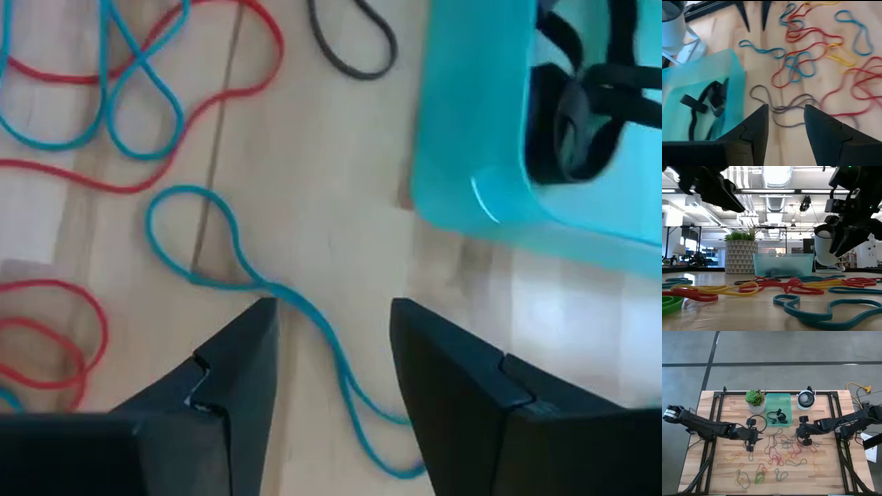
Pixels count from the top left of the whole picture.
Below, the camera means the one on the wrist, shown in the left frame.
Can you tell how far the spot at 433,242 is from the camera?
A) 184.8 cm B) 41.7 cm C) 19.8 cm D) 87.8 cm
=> C)
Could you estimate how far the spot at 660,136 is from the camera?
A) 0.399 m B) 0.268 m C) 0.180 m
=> B)
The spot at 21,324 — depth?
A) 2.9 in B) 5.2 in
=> B)
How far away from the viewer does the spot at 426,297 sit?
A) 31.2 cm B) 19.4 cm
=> B)
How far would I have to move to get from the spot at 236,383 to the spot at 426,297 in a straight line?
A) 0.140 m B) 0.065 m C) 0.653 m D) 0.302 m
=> A)
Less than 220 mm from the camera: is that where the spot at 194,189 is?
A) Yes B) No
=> A)
